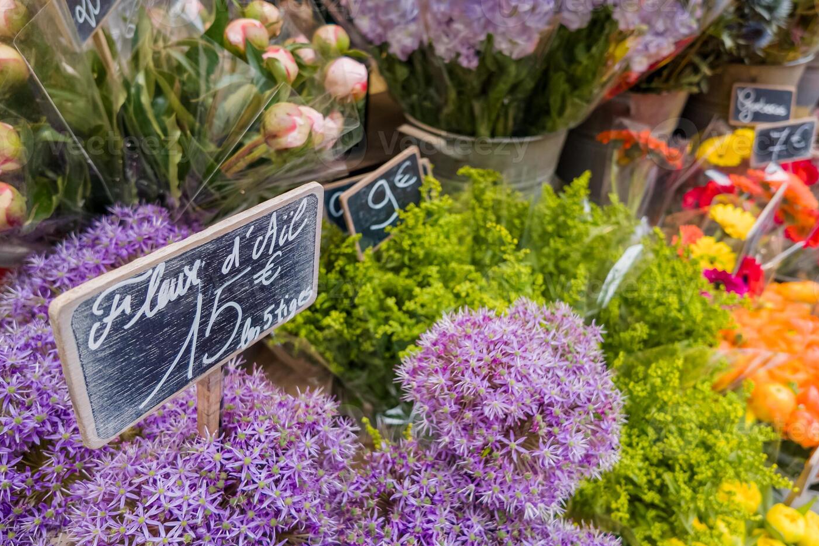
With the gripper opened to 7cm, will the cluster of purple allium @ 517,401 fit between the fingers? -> No
